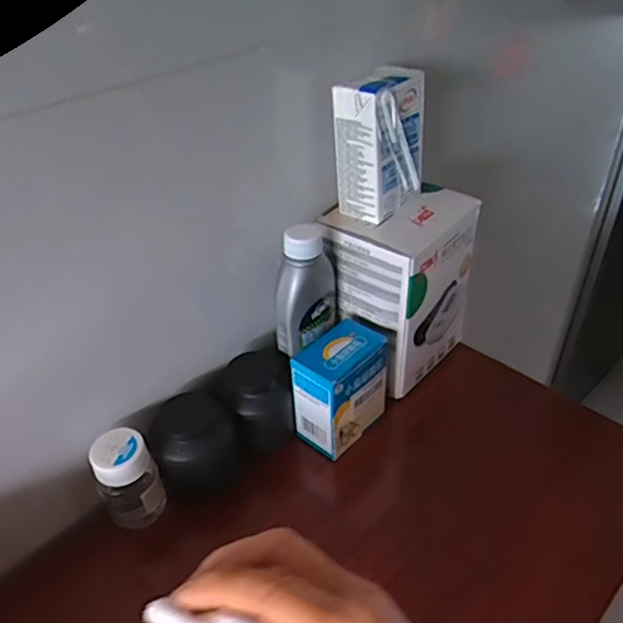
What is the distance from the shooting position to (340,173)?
1.598 feet

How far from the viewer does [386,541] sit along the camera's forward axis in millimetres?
628

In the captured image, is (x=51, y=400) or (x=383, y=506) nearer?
(x=383, y=506)

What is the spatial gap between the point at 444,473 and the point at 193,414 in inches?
10.44

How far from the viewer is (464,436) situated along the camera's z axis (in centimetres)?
56.4

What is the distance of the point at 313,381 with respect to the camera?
0.462m

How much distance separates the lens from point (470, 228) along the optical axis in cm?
51.8

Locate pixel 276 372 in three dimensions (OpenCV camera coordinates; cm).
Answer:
(-2.9, 5.1, 49.1)

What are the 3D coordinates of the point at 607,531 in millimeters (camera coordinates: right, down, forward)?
(256, 190, 513)

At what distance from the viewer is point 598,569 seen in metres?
0.527

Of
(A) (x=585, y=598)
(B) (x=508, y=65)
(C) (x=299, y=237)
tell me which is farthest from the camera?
(B) (x=508, y=65)

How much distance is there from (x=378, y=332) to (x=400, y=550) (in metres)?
0.262

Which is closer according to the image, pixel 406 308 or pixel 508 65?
pixel 406 308

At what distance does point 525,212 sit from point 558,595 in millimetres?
922

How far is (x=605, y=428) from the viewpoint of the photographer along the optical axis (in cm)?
51.8

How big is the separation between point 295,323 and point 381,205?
119mm

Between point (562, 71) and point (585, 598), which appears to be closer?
point (585, 598)

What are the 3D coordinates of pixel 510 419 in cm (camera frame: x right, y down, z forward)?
(18.1, 9.8, 53.7)

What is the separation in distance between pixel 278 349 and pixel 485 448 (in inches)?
8.60

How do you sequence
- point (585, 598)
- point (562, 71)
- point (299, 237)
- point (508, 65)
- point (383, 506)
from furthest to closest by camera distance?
point (508, 65) → point (562, 71) → point (383, 506) → point (585, 598) → point (299, 237)

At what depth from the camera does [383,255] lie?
1.530 feet

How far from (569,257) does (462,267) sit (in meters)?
0.814

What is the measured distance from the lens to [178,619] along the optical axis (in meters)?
0.244
